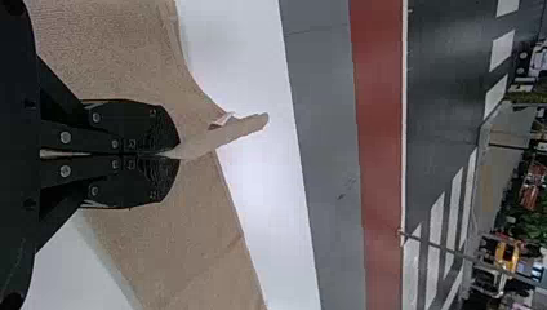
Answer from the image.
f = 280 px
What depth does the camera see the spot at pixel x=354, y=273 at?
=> 2.58 metres
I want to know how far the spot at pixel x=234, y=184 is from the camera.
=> 0.44 metres
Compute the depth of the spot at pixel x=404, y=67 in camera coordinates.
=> 2.60 metres
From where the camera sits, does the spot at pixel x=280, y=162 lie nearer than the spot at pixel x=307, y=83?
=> yes
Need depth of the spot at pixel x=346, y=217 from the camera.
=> 2.31 metres
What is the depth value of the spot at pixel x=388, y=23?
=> 2.29 metres
